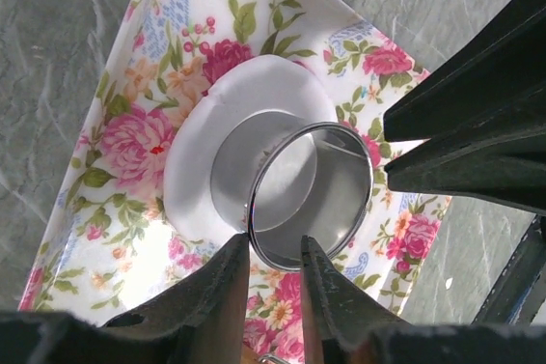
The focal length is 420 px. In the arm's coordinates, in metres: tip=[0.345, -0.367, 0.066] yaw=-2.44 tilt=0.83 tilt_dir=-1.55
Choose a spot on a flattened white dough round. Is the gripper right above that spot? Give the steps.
Flattened white dough round: at (193, 154)
Where the gripper would land: (238, 221)
Offset right in the picture: about -0.016 m
Offset up in the picture: about 0.028 m
Picture right, in the arm's axes = (cos(yaw), sin(yaw)) = (cos(-2.44), sin(-2.44)) = (-0.764, -0.645)
Picture up, in the arm's axes = (-sin(yaw), cos(yaw)) = (0.645, -0.764)
Move = offset right * picture right + offset up * picture up = -0.016 * (-0.764, -0.645) + 0.028 * (0.645, -0.764) = (0.030, -0.011) m
Goal = tip + move = (0.345, -0.367) + (0.030, -0.011) = (0.375, -0.378) m
Distance to move = sqrt(0.030^2 + (-0.011)^2) = 0.032 m
Lined up (within 0.02 m)? 0.032 >= 0.02, so no
